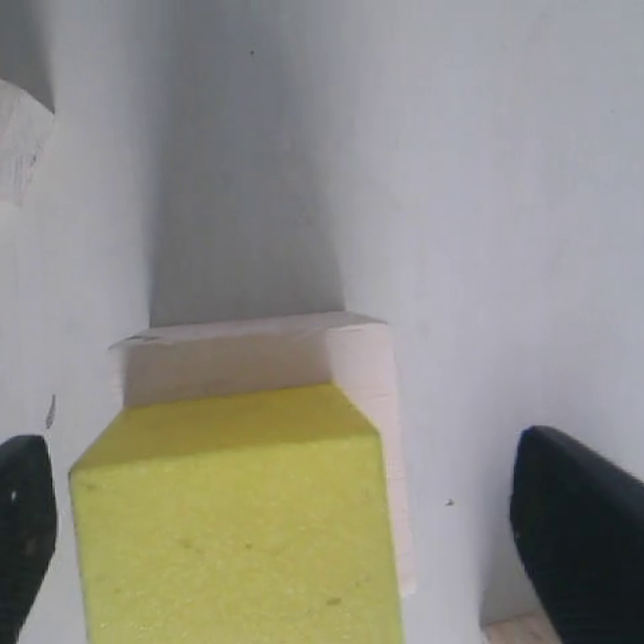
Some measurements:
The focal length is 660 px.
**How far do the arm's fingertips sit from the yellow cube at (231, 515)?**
14 mm

